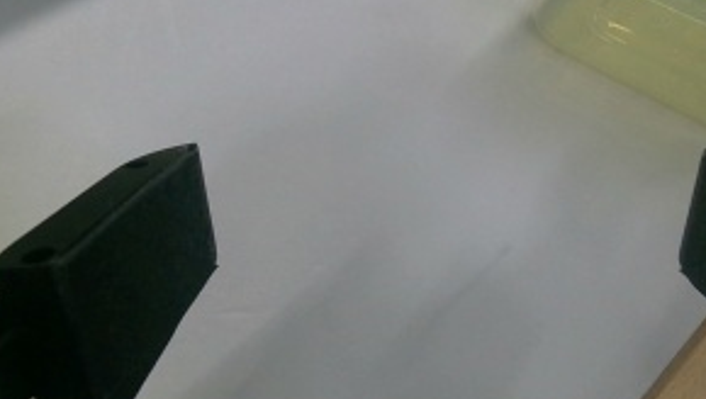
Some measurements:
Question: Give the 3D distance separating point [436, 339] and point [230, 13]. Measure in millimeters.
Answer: around 128 mm

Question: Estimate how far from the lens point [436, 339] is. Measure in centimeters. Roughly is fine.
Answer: around 12 cm

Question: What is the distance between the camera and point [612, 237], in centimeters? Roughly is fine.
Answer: around 13 cm

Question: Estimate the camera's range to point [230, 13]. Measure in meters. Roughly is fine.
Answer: around 0.18 m

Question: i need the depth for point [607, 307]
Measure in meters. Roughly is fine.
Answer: around 0.12 m

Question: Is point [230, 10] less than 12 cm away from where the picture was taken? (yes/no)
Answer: no

